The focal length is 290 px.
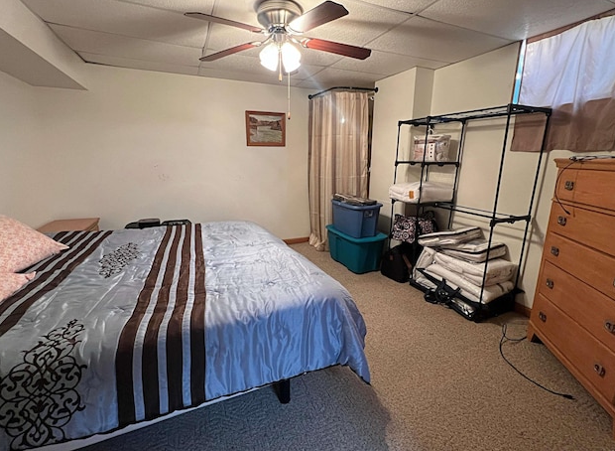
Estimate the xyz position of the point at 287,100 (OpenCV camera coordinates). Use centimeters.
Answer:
(-27, -168, 391)

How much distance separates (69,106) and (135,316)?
301 centimetres

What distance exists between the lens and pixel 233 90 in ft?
11.9

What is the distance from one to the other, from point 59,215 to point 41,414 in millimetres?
2954

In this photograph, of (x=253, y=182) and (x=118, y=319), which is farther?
(x=253, y=182)

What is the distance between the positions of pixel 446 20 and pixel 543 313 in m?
2.08

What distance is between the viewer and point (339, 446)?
1354mm

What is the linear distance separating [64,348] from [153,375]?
314mm

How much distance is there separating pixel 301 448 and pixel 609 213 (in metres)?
1.91

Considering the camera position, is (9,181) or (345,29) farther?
(9,181)

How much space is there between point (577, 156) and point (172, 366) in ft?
9.20

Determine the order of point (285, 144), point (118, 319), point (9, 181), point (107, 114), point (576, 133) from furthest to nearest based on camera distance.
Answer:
1. point (285, 144)
2. point (107, 114)
3. point (9, 181)
4. point (576, 133)
5. point (118, 319)

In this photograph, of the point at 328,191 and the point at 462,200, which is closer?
the point at 462,200

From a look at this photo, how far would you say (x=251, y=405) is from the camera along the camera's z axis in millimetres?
1580

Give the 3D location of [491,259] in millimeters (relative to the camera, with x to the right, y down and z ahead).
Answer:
(1596, 295, 2513)

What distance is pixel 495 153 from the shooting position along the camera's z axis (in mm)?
2591

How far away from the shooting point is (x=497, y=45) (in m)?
2.40

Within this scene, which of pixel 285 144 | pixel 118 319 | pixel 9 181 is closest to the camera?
pixel 118 319

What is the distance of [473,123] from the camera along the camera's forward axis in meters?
2.76

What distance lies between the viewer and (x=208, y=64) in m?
2.99

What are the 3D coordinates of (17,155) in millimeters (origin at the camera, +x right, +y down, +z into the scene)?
(-2647, -640, 2659)

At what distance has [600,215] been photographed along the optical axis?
4.98ft

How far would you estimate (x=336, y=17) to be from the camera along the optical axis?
1482 millimetres
